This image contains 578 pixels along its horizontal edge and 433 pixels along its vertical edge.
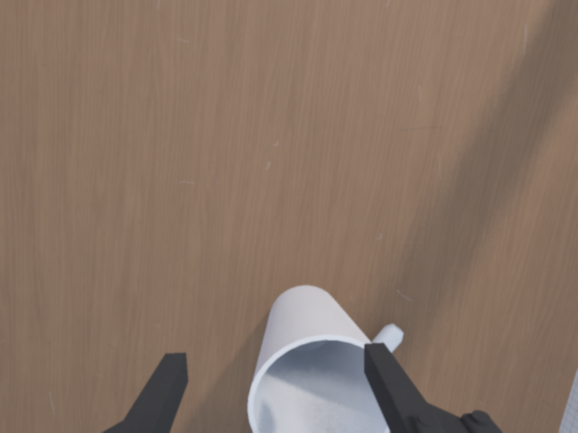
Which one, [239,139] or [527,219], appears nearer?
[239,139]

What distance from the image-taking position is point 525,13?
268 mm

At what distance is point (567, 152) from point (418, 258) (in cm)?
14.9

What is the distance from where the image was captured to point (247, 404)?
31.3 cm

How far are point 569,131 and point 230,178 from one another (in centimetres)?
27.7

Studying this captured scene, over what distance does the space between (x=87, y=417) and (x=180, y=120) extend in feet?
0.874

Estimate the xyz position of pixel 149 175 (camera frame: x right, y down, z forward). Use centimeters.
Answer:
(-10.8, -3.2, 27.2)

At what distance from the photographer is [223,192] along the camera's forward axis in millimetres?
278

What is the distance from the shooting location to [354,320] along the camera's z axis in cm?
30.5

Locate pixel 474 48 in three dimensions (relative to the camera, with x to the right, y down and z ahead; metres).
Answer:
(0.142, -0.129, 0.270)

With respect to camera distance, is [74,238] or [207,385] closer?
[74,238]

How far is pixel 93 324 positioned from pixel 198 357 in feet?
0.296

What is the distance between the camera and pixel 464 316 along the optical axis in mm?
311

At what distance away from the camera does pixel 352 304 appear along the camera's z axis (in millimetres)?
302

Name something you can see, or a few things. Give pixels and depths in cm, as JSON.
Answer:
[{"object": "cup", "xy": [312, 370], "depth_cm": 28.0}]

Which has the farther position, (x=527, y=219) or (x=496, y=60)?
(x=527, y=219)

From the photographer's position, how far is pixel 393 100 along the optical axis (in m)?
0.273

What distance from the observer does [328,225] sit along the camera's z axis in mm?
288
